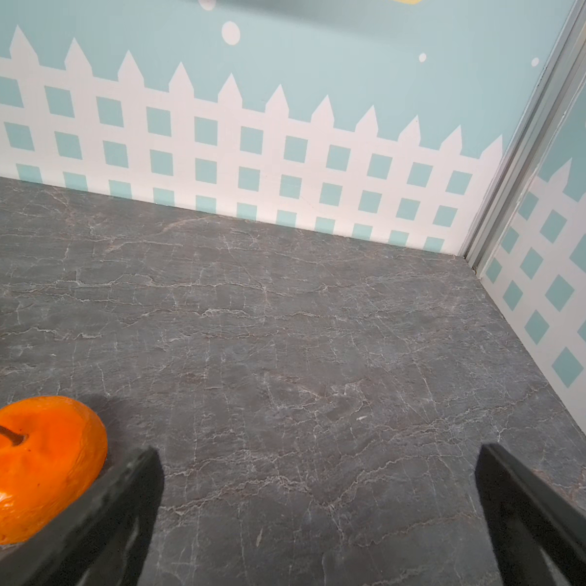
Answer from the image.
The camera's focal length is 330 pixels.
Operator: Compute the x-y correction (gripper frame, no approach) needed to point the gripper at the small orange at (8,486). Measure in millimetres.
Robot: Move the gripper 135 mm left and 54 mm down.
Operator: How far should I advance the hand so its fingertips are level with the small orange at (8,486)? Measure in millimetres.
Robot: Looks like 31 mm.
